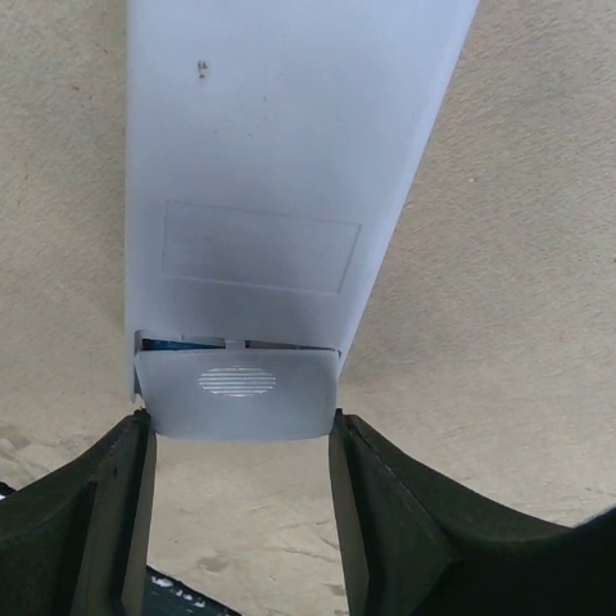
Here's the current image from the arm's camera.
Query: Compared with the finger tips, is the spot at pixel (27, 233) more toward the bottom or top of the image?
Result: top
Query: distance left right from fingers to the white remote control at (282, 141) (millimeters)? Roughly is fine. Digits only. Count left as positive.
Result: -7
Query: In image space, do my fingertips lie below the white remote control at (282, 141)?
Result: yes
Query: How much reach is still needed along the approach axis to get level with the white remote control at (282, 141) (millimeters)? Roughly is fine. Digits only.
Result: 7
